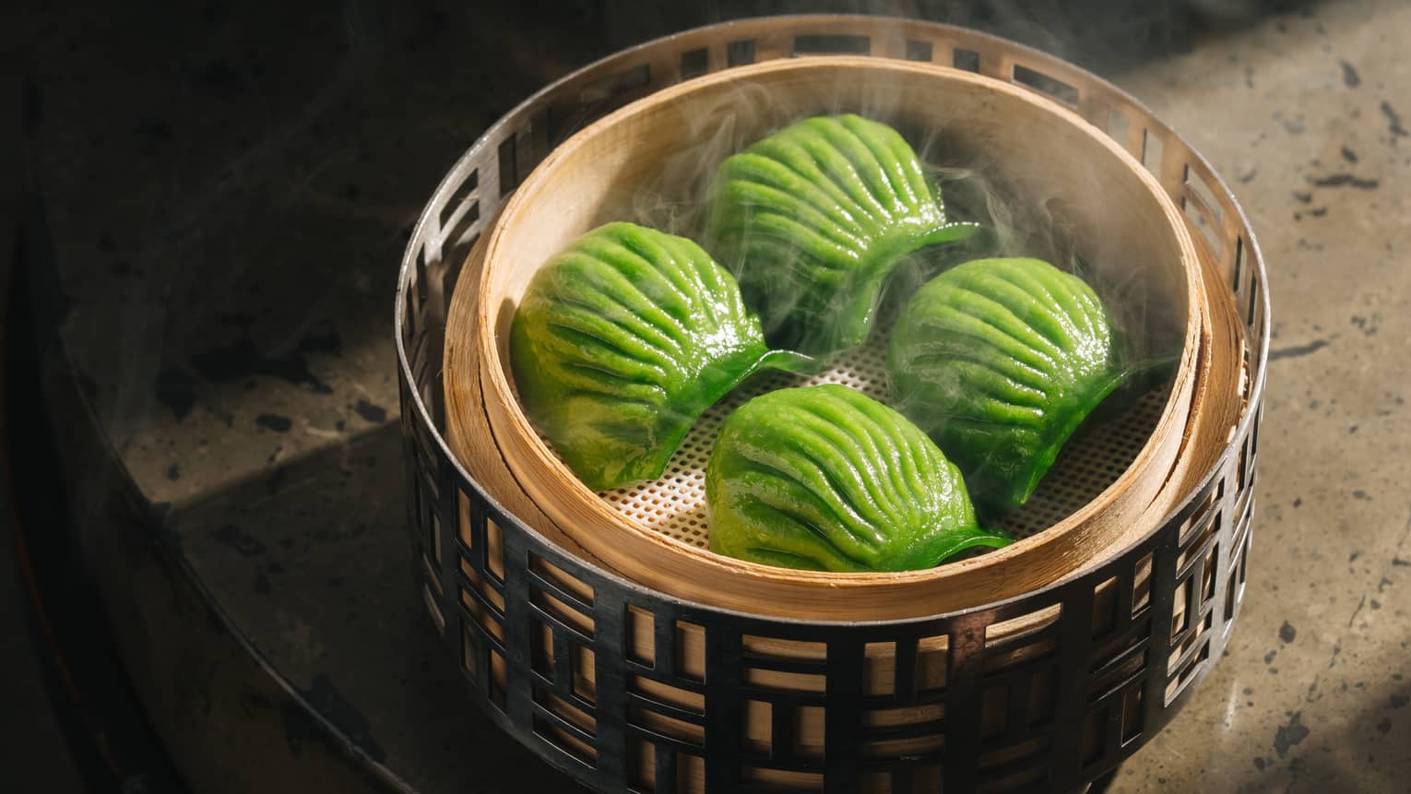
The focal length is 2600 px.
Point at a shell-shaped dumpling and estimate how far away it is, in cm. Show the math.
Pixel: (835, 485)
Endpoints: (711, 460), (1008, 539)
Size in pixels = √((1008 − 711)² + (539 − 460)²) = 307 px
Physical size ≈ 6.1 cm
Distance = focal length × physical size ÷ size in pixels = 2600 × 6.1 ÷ 307 = 51.7 cm
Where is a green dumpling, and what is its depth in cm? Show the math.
Pixel: (631, 350)
Endpoints: (551, 443), (707, 254)
Size in pixels = √((707 − 551)² + (443 − 254)²) = 245 px
Physical size ≈ 5.2 cm
Distance = focal length × physical size ÷ size in pixels = 2600 × 5.2 ÷ 245 = 55.2 cm
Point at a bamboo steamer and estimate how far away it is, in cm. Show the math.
Pixel: (806, 90)
Endpoints: (444, 361), (1201, 288)
Size in pixels = √((1201 − 444)² + (361 − 288)²) = 761 px
Physical size ≈ 16.2 cm
Distance = focal length × physical size ÷ size in pixels = 2600 × 16.2 ÷ 761 = 55.3 cm
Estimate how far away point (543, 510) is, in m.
0.520
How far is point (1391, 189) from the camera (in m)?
0.683
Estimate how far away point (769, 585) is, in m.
0.491
